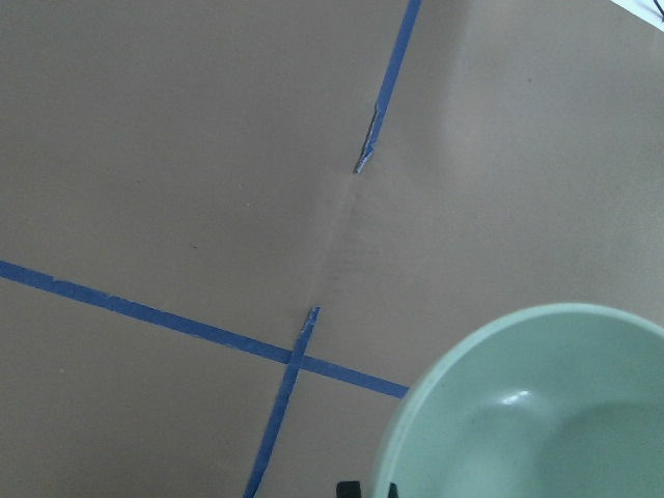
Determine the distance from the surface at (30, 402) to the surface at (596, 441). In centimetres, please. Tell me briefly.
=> approx 31.6cm
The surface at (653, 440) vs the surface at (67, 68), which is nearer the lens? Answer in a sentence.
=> The surface at (653, 440) sits closer.
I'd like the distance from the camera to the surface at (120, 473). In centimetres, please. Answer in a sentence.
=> Its depth is about 31.3cm.
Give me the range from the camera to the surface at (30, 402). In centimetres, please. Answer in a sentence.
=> It's about 30.2cm away.
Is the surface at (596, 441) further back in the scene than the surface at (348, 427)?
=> No.
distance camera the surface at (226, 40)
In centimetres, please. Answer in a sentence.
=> The camera is 35.7cm from the surface at (226, 40).
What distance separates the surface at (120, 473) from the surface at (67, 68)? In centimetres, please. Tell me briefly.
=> Roughly 27.1cm in a straight line.
